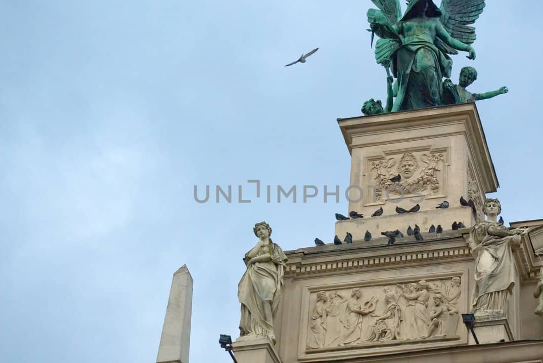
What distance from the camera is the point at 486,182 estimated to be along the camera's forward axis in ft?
87.1

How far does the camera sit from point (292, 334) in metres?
23.1

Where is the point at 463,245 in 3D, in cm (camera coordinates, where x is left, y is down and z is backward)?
(-295, 98, -2279)

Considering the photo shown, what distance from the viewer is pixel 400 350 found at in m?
22.2

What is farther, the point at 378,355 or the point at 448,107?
the point at 448,107

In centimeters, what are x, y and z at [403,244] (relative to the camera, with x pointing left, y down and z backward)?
(-205, 98, -2317)

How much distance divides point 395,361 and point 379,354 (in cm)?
37

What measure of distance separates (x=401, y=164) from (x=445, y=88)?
2060 mm

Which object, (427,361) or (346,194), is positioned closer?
(427,361)

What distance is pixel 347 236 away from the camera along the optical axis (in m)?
23.8

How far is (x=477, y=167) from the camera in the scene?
2600cm

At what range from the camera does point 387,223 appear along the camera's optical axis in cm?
2430

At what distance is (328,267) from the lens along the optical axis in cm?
2351

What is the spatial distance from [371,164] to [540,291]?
13.9 feet

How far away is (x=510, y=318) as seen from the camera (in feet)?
72.7

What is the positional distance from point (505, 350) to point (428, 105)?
679 centimetres

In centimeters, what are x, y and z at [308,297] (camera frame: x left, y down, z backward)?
(-59, 184, -2343)

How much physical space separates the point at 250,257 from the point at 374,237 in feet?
7.01

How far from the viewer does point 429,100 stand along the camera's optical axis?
2628 cm

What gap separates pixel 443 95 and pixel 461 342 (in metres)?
5.99

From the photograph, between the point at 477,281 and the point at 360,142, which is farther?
the point at 360,142
